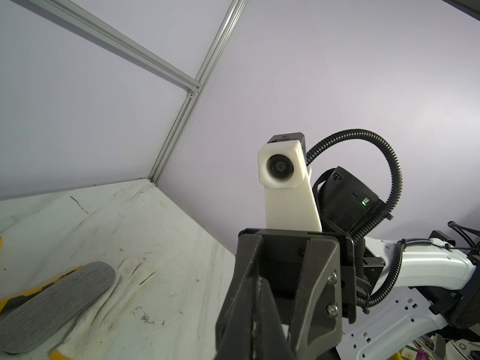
the white glove located at (106, 305) side-to-side offset: 26.6 cm left
required lateral move for the grey insole located at (54, 299): left
axial distance tip to the white glove located at (106, 305): 17.2 cm
